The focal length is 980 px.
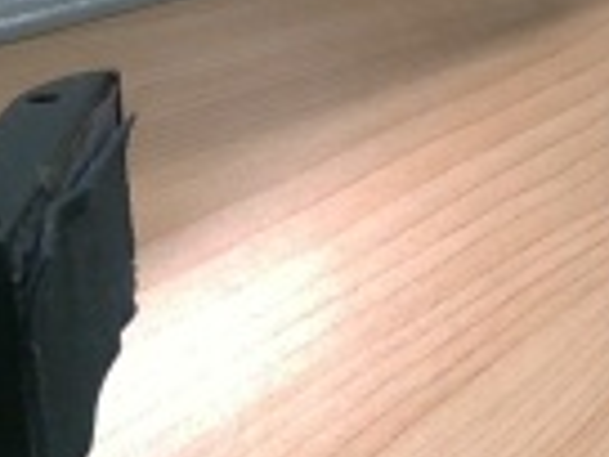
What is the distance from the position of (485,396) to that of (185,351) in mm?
79

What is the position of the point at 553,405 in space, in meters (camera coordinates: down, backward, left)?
(0.046, -0.259, -0.066)

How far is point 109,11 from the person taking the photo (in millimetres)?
286

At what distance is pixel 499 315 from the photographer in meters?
0.271

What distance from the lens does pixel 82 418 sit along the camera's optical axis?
9.2cm

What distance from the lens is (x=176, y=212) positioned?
0.834ft

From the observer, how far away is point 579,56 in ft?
1.189

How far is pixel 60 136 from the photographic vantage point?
0.091 metres

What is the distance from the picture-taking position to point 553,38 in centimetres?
36.3

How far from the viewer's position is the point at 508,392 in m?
0.257

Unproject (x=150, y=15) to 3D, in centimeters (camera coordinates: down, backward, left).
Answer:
(-6.5, -29.3, 4.7)

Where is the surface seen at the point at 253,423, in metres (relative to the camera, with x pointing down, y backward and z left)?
(0.044, -0.227, 0.012)

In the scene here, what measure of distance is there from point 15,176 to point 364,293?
18.2cm

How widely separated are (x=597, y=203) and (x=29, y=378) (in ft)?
0.864

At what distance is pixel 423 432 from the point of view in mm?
241
